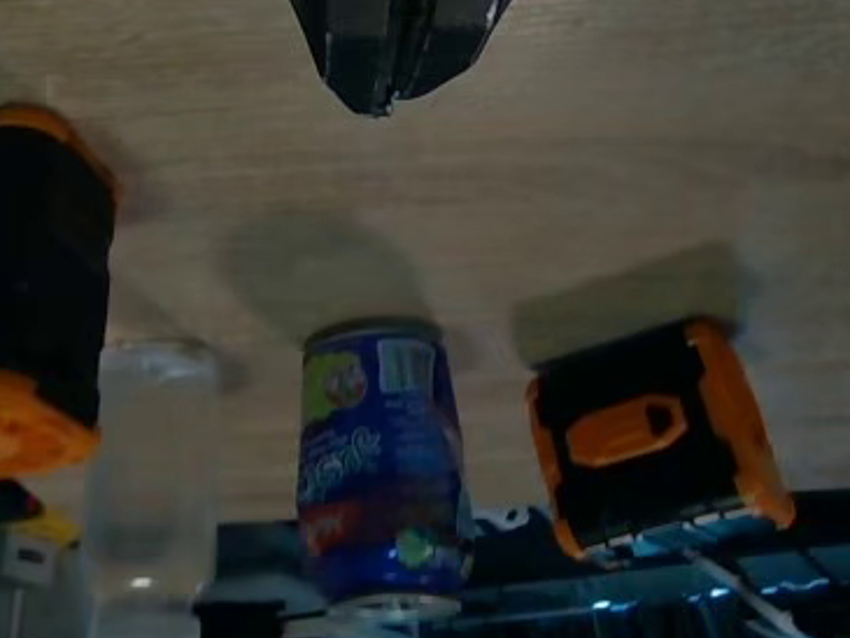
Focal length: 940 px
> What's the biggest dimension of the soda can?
Around 105 millimetres long.
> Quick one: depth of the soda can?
The camera is 331 millimetres from the soda can.
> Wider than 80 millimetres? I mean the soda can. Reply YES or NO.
NO
